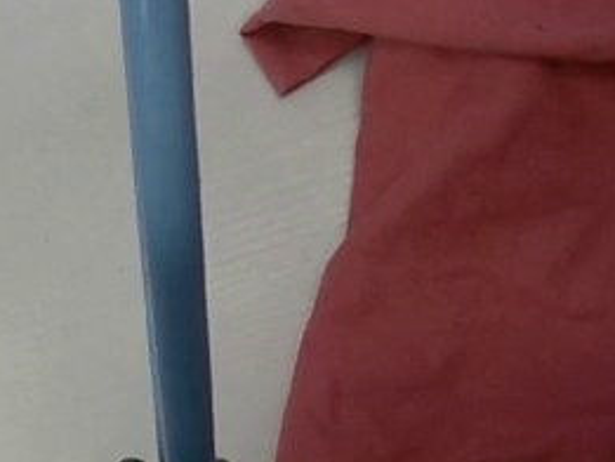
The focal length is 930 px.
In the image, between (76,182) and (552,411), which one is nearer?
(552,411)

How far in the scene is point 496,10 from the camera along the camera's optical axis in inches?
13.88

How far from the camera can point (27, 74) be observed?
0.393 metres

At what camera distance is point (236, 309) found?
15.00 inches

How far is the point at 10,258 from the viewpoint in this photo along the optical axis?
0.383m

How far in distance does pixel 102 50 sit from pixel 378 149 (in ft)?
0.403

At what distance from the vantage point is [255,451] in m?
0.374

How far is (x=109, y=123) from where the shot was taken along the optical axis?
0.390 m

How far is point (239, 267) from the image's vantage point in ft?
1.257

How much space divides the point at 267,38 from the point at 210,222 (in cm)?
7.7

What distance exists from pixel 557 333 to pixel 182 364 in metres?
0.279

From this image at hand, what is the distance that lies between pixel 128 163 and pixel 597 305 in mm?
197

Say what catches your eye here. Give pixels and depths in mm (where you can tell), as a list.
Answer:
- hanger (149,128)
- red garment (592,246): 366 mm

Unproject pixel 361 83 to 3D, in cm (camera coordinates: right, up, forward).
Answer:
(2.1, 5.9, 39.1)

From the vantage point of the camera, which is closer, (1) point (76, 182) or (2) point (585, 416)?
(2) point (585, 416)

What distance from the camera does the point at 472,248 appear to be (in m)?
0.365

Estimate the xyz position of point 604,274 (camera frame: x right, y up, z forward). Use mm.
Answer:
(110, -17, 365)
